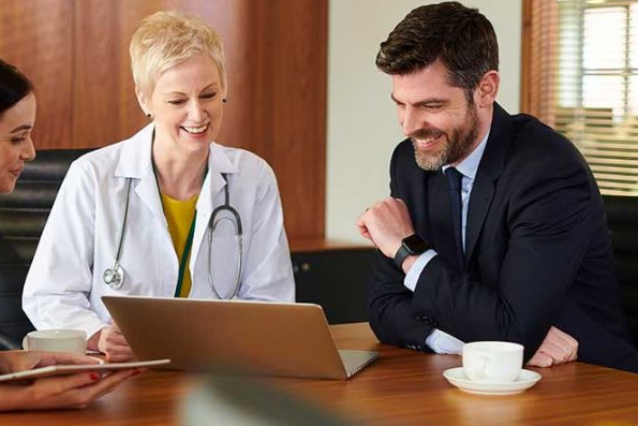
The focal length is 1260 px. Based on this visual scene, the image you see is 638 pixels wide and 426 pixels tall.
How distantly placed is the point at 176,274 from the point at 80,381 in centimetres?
97

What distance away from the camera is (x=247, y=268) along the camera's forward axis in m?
3.00

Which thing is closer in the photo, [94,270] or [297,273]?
[94,270]

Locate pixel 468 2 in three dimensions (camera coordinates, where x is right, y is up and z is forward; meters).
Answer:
(0.56, 0.79, 4.86)

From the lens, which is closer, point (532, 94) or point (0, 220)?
point (0, 220)

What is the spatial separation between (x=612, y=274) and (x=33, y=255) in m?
1.42

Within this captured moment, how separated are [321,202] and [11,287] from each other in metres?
2.53

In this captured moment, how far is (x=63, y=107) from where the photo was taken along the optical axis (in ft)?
15.8

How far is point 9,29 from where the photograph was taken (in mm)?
4651

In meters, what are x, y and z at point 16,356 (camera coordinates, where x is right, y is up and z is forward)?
(-0.52, -0.24, 2.12)

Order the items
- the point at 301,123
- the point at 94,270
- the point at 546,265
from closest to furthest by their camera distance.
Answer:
the point at 546,265 < the point at 94,270 < the point at 301,123

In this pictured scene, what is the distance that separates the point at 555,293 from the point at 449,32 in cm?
60

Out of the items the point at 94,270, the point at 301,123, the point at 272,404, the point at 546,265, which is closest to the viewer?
the point at 272,404

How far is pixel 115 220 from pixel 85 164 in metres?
0.16

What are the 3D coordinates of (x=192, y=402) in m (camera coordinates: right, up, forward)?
(-0.06, -0.10, 0.64)

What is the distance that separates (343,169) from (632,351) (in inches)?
118

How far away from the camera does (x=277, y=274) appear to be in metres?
2.99

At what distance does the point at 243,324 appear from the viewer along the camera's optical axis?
2.08 metres

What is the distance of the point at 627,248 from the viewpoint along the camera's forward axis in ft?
9.43

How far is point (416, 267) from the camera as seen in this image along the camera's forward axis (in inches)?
96.3

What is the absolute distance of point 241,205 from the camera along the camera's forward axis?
297 cm

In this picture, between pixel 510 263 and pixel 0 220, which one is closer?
pixel 510 263

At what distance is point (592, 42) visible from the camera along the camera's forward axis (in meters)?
4.59
